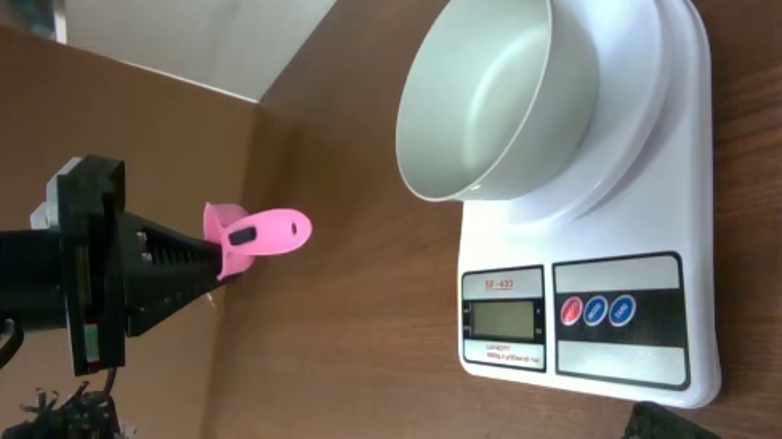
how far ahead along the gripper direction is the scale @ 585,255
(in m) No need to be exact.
approx. 0.15 meters

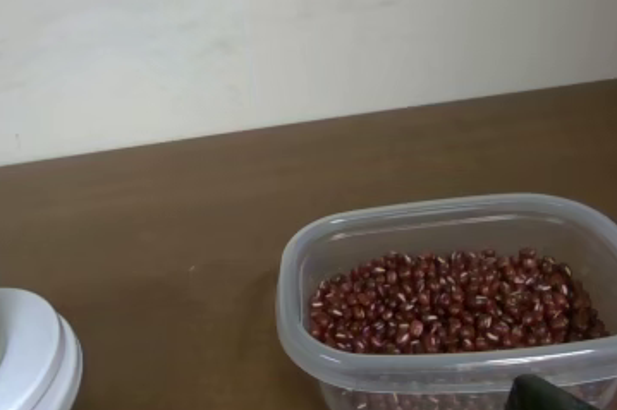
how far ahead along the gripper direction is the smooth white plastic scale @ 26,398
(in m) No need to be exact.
approx. 0.14 meters

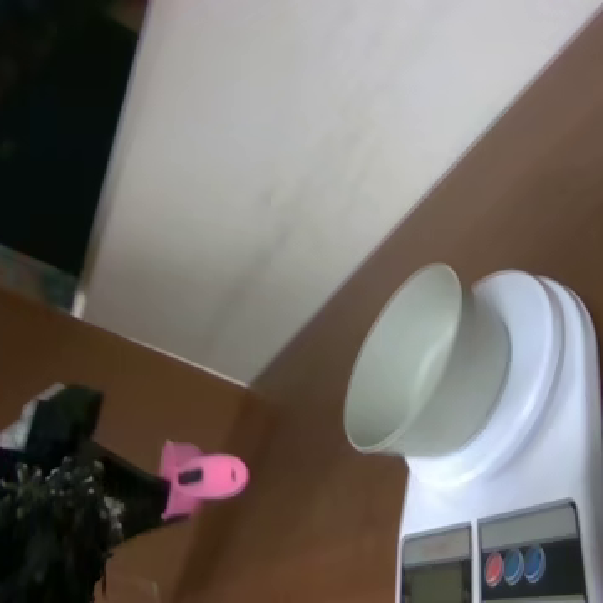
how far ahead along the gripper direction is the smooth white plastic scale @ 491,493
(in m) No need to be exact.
approx. 0.15 meters

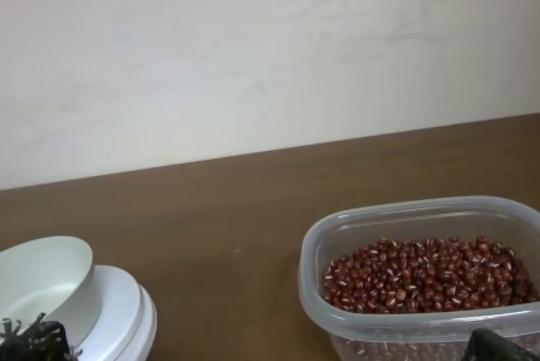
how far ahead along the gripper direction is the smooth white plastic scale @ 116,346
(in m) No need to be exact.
approx. 0.14 meters

